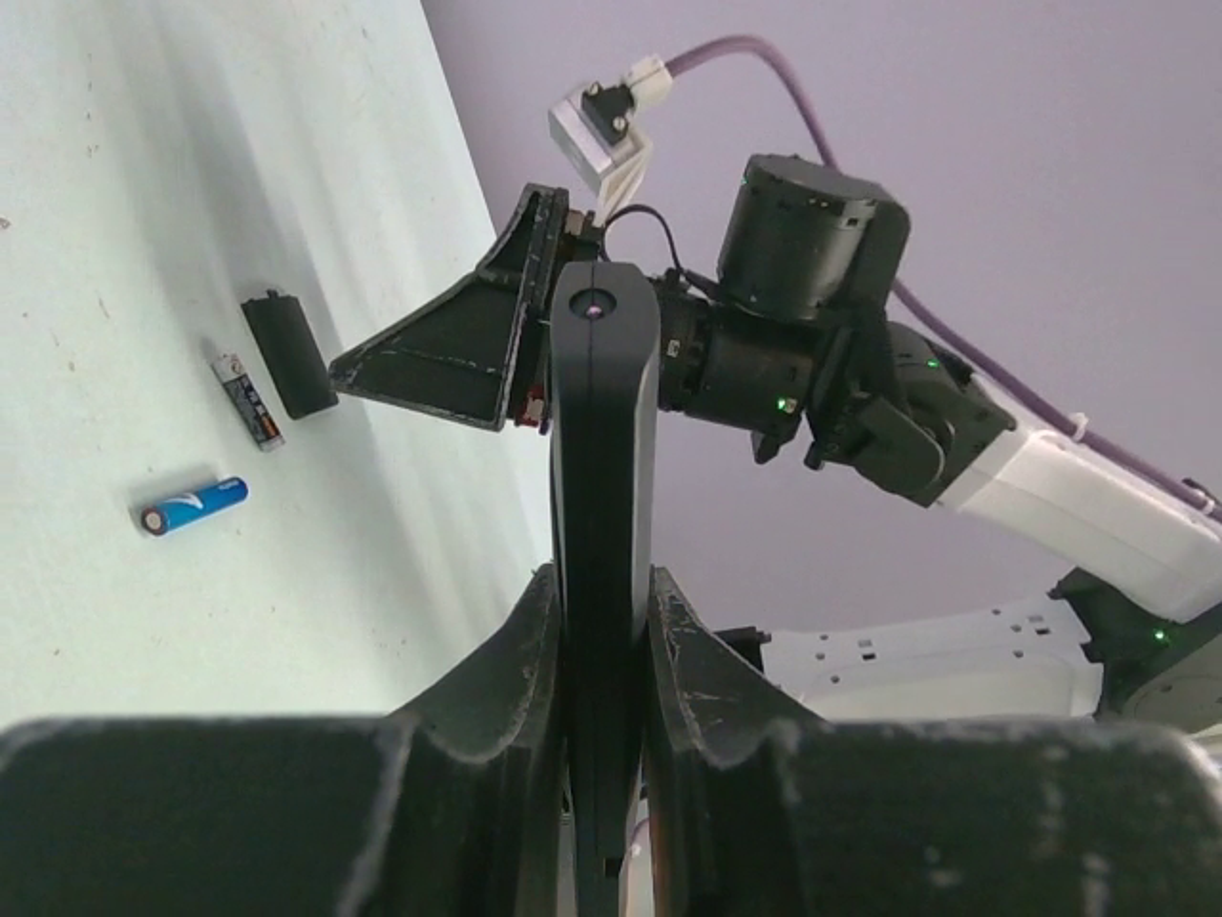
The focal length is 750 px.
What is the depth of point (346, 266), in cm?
43.4
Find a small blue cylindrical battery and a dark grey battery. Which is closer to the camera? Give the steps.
Small blue cylindrical battery: at (180, 511), depth ≈ 25.5 cm
Dark grey battery: at (277, 323), depth ≈ 34.3 cm
Compare the depths: 25.5 < 34.3
Answer: small blue cylindrical battery
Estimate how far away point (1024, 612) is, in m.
0.457
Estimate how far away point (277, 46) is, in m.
0.429
